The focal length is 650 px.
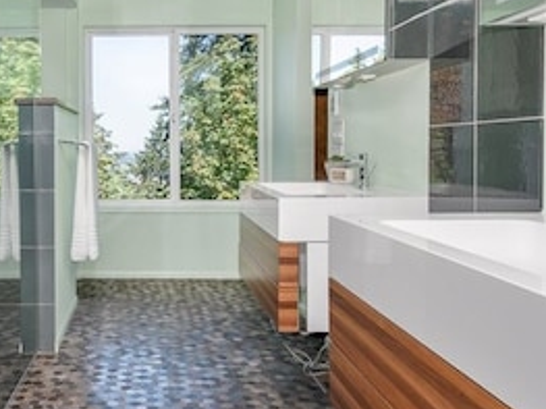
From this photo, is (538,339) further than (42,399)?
No

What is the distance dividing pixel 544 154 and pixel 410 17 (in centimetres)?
82

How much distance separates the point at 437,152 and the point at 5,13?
1.86 m

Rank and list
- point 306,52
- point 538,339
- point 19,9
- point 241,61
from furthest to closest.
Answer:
point 241,61, point 306,52, point 19,9, point 538,339

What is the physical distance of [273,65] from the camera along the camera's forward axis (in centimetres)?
545

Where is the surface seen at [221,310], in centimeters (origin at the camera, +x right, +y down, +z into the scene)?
(-37, 70, 450)

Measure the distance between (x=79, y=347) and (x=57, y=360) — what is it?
213 millimetres

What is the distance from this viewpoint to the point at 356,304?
2252mm

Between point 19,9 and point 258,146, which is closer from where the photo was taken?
point 19,9

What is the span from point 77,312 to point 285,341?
4.54ft

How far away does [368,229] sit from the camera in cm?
208

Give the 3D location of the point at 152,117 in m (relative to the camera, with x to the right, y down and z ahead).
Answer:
(-1.02, -0.74, 5.41)

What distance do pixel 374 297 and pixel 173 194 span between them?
3674 mm

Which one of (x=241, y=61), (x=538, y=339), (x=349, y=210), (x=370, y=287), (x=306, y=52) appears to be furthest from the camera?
(x=241, y=61)

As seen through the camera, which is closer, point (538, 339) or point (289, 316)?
point (538, 339)

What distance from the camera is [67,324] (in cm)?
386

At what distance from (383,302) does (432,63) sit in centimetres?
116

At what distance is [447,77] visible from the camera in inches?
103

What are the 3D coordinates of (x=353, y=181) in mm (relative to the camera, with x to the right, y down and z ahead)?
(444, -149, 4002)

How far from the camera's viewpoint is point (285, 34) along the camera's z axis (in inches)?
195

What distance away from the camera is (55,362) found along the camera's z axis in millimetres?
3289

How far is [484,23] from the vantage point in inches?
87.9

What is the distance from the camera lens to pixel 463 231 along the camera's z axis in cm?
206
